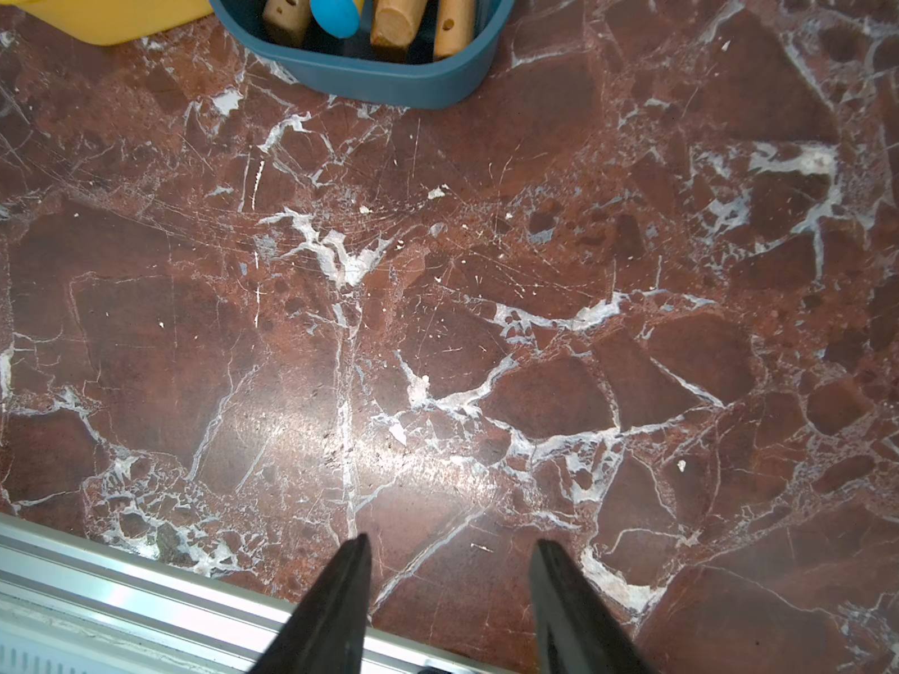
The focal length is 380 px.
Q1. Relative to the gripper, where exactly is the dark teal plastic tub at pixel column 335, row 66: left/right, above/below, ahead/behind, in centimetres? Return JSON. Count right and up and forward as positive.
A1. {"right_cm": -5.9, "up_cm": 11.7, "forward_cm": 16.6}

